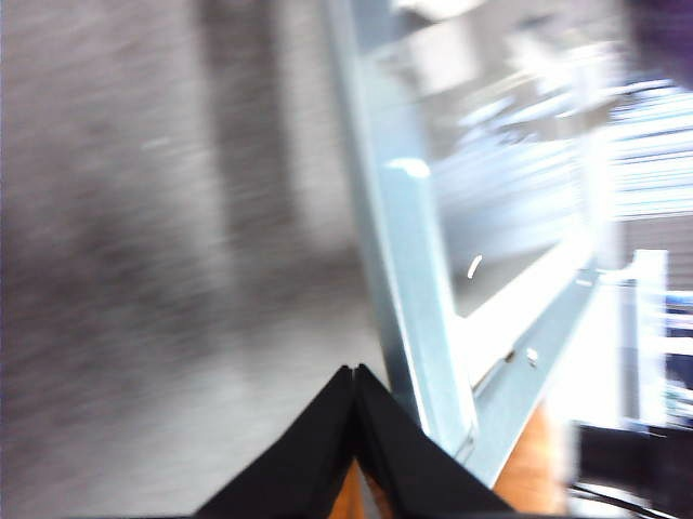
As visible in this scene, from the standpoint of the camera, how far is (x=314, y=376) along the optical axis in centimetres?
18.0

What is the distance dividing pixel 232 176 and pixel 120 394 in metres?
0.068

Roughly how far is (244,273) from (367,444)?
76 mm

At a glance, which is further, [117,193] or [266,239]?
[266,239]

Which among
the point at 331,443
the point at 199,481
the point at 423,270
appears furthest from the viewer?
the point at 423,270

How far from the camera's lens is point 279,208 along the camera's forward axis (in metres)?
0.167

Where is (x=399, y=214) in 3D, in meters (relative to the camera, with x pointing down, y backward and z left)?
(-0.014, -0.150, -0.014)

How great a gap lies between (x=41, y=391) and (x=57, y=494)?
0.073 ft

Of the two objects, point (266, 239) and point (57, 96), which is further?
point (266, 239)

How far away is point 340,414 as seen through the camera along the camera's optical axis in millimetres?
96

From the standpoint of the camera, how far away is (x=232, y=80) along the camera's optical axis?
151 millimetres

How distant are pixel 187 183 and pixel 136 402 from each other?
0.058 metres

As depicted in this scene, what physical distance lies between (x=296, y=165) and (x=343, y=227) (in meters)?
0.036

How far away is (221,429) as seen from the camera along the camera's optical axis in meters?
0.142

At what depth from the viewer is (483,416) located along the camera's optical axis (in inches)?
7.00

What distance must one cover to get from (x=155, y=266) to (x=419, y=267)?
7.7 cm

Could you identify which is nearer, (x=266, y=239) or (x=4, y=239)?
(x=4, y=239)

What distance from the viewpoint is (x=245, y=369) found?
15.1 centimetres

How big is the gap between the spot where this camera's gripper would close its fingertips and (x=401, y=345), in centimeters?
2.0

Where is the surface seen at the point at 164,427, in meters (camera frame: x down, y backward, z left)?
(0.043, -0.126, 0.049)

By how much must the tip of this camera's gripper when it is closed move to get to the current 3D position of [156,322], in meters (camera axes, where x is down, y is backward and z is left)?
(-0.014, -0.002, 0.051)

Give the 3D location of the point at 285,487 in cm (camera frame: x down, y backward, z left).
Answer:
(3.4, -7.3, 1.0)

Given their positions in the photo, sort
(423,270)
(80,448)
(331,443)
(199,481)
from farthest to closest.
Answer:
(423,270) > (199,481) > (80,448) > (331,443)

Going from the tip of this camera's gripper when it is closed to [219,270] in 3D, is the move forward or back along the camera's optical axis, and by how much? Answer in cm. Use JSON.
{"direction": "forward", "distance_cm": 2.0}

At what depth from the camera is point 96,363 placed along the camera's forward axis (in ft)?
0.367

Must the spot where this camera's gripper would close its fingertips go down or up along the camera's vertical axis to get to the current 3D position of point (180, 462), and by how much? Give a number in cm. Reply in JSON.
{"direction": "down", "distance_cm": 2.3}

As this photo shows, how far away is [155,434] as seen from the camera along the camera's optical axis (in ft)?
0.406
